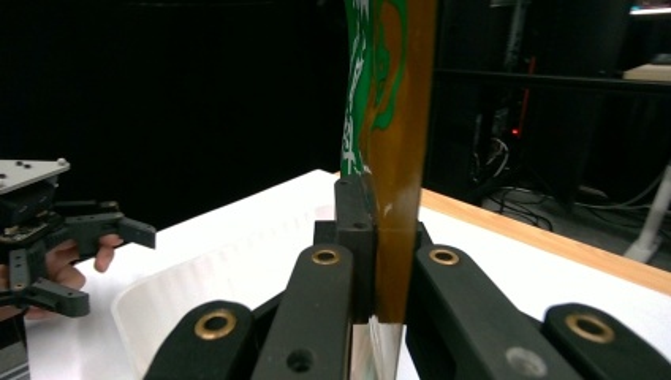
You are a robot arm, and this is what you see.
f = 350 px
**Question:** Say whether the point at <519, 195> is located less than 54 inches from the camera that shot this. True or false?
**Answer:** false

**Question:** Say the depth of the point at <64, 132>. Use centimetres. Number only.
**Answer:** 98

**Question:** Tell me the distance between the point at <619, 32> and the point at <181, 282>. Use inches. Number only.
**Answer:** 61

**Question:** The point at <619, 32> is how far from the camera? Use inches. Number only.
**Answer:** 46

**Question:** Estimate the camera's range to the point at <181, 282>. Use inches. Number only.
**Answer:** 12

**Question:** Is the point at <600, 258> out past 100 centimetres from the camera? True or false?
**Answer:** false

